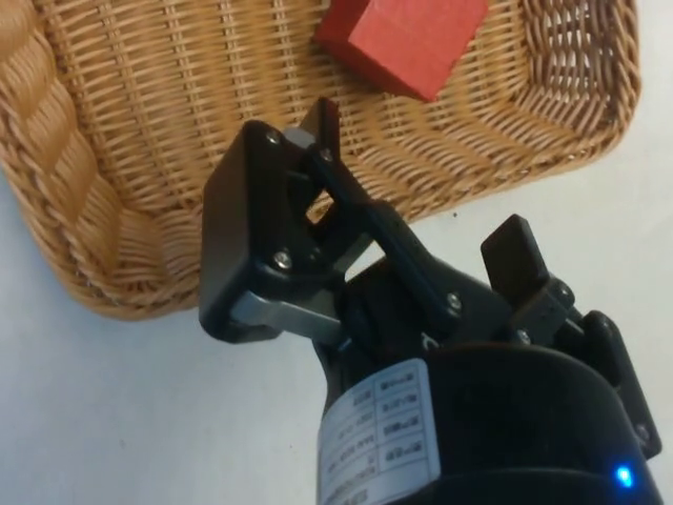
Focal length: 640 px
1. in the picture how much farther away the point at (265, 363) is than the point at (568, 147)
Reply in plain English.
The additional distance from the camera to the point at (265, 363), beyond the point at (568, 147), is 0.053 m.
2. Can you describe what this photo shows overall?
A black robotic gripper is seen from above, reaching over the edge of a tan woven basket on a pale surface. A red block sits inside the basket near the top of the view. The gripper has a white printed label and a small glowing blue light.
3. Depth reading at the point at (463, 194)? Reply in plain English.
The distance from the camera to the point at (463, 194) is 0.318 m.
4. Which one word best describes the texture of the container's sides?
Woven
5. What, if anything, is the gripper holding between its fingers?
Nothing, its fingers are empty
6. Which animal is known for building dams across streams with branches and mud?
The beaver is known for building dams.
7. Given 0.1 m, is the cube at (402, 39) nearer the camera than that? Write 1 for yes and 0 for no.
0
